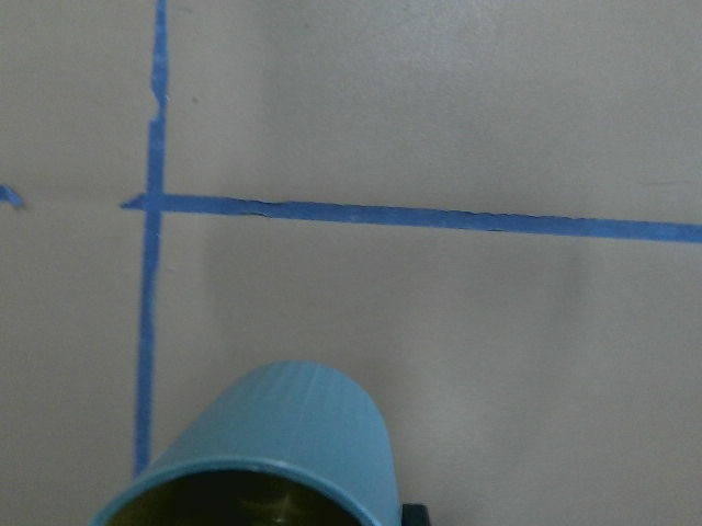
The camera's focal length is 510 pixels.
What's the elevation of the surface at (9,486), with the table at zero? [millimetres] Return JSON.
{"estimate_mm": 0}
